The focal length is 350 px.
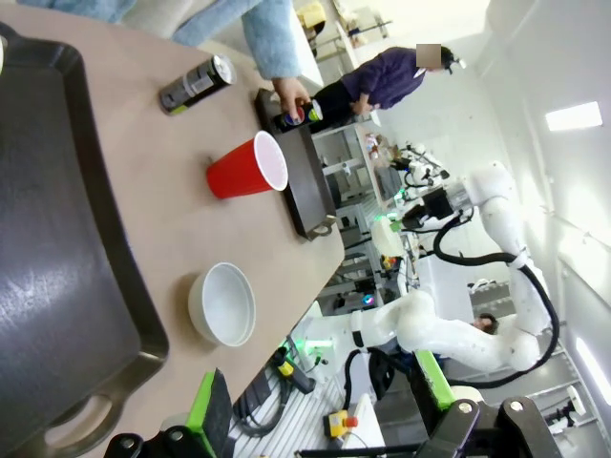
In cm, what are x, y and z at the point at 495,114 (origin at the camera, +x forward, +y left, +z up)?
(395.0, -254.5, 159.2)

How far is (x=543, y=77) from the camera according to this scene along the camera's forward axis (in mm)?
2607

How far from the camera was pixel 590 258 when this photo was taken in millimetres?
2721

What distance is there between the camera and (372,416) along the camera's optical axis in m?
1.236

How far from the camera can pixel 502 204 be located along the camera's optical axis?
73.6 cm

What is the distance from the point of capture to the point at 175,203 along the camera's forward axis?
1.455 ft

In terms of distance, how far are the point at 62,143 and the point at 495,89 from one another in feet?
15.512

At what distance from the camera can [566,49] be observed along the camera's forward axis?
6.703 ft

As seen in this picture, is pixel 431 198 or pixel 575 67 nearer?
pixel 431 198

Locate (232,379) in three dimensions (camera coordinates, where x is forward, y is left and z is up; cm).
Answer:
(46.5, 10.5, -21.0)

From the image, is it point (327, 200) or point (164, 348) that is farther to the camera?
point (327, 200)

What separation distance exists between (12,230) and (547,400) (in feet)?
14.532

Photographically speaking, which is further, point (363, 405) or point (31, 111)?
point (363, 405)

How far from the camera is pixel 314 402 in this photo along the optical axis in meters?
0.985

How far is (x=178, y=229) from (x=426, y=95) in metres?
4.599

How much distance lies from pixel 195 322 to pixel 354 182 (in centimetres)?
215.1

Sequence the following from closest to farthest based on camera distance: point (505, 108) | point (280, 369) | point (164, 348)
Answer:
point (164, 348), point (280, 369), point (505, 108)

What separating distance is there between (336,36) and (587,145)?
2707 millimetres

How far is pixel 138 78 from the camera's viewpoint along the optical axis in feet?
1.334

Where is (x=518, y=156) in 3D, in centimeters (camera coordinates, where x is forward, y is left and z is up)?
(381.3, -276.1, 99.9)

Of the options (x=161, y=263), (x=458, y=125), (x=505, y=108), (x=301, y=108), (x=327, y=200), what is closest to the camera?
(x=161, y=263)

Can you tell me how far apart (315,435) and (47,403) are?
0.885 meters

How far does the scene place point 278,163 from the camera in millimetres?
530
